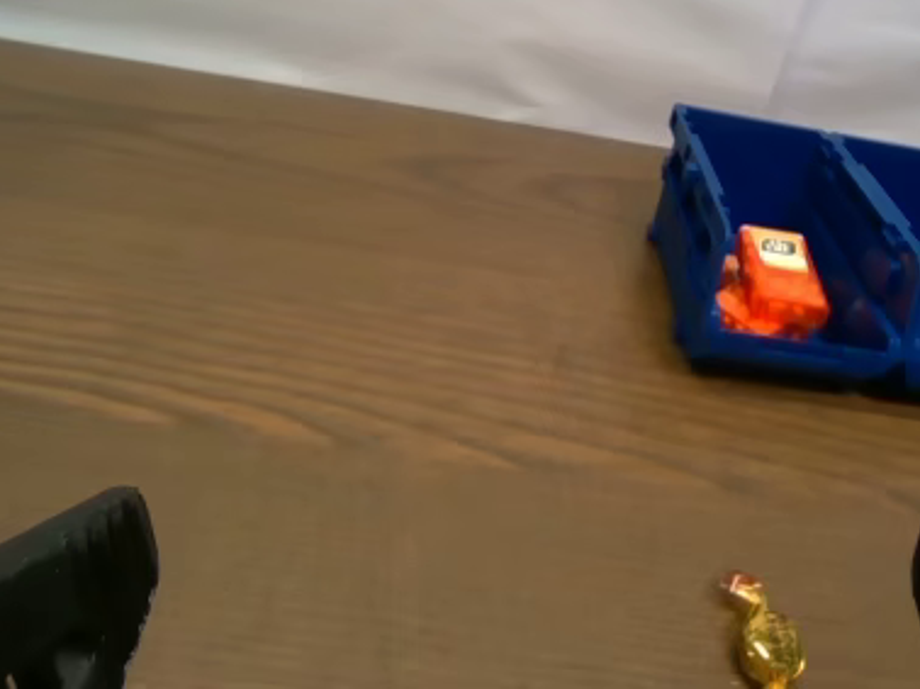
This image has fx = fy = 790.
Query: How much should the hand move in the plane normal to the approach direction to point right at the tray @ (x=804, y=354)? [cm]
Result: It's 12.0 centimeters right and 13.7 centimeters down in the gripper's frame.
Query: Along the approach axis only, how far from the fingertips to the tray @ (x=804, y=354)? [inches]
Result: 9.9 inches or so.
